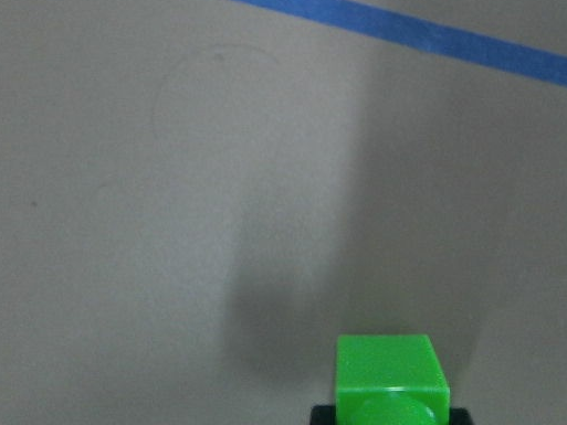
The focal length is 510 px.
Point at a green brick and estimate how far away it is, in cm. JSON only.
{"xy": [391, 376], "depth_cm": 14.4}
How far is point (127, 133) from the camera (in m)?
0.176
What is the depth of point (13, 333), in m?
0.176
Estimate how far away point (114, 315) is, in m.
0.177
